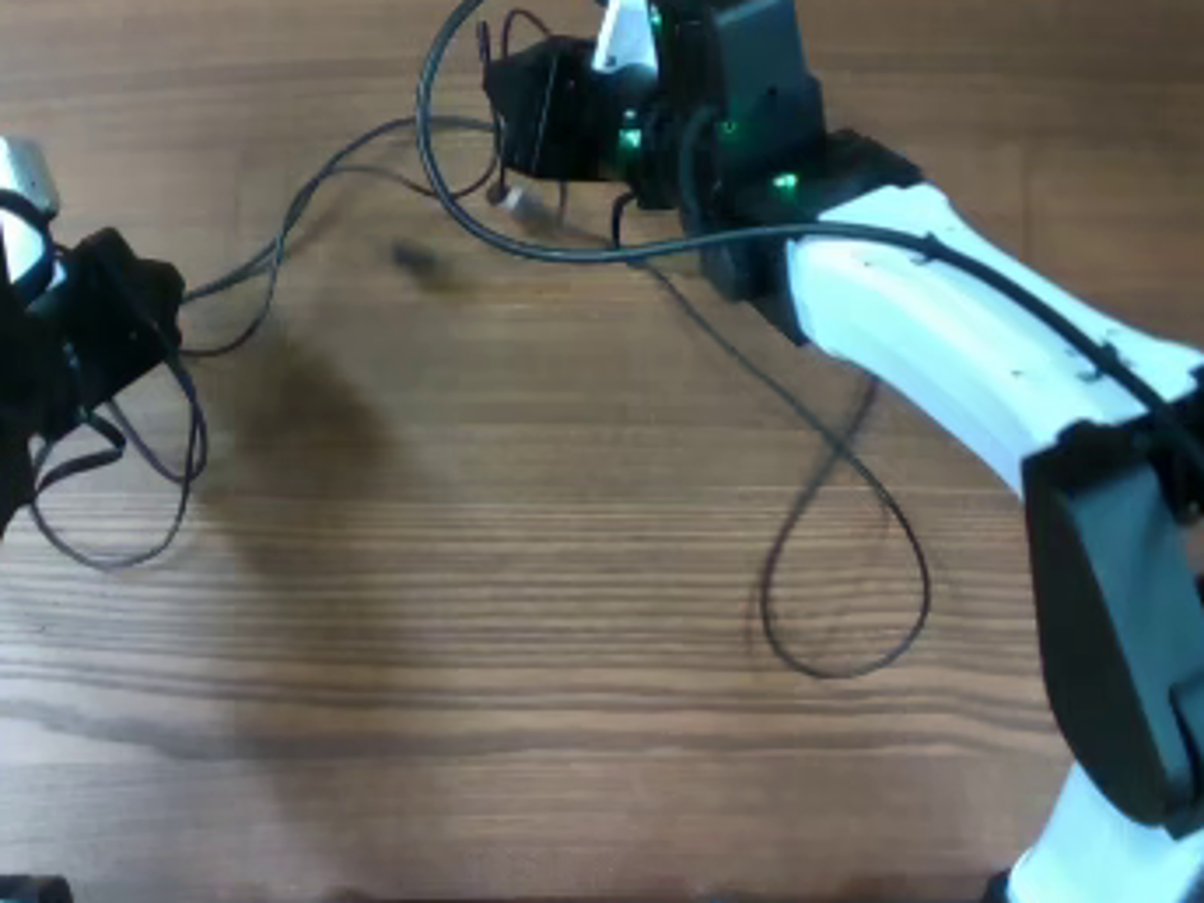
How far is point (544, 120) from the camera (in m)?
0.764
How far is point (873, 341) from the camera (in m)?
0.609
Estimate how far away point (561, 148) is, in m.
0.778
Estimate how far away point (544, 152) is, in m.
0.771
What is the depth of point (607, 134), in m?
0.761
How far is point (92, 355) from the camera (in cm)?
74.2
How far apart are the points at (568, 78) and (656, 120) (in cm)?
4.9
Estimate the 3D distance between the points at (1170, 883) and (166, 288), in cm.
53.8
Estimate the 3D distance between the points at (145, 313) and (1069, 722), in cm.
43.7
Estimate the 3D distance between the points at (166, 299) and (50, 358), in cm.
12.2
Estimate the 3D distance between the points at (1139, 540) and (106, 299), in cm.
47.0
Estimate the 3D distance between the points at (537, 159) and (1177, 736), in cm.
40.8
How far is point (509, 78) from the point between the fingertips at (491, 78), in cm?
1.3
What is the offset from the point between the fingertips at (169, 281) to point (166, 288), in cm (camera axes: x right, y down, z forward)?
0.1, 0.5, -1.7
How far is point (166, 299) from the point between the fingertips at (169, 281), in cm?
2.6
